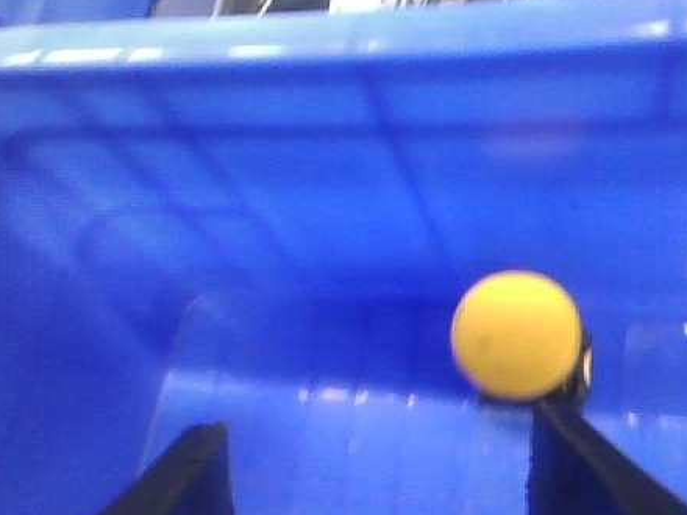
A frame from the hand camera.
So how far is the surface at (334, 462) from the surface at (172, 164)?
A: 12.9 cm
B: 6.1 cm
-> A
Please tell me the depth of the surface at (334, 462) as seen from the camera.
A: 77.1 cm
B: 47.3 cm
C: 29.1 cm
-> C
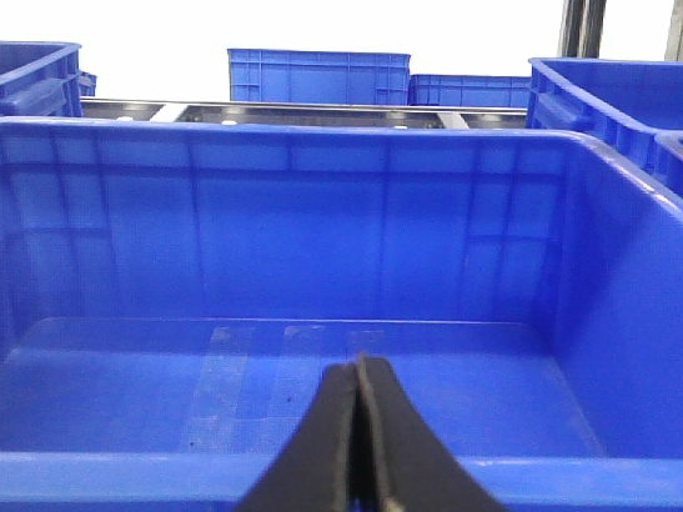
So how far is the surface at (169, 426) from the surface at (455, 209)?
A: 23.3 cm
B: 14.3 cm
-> A
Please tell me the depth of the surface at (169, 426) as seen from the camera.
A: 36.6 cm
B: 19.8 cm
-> A
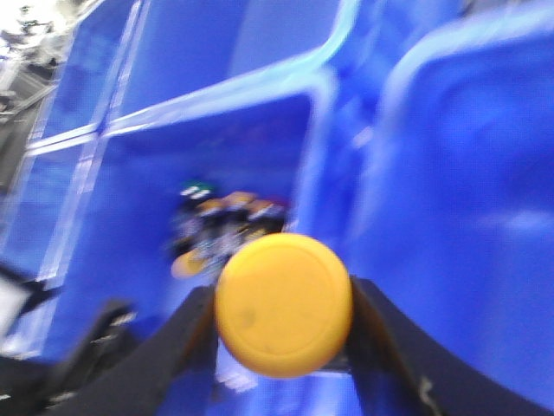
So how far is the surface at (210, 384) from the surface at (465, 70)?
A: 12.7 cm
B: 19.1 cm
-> B
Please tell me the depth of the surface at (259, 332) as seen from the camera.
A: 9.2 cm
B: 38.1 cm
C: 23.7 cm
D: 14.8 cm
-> A
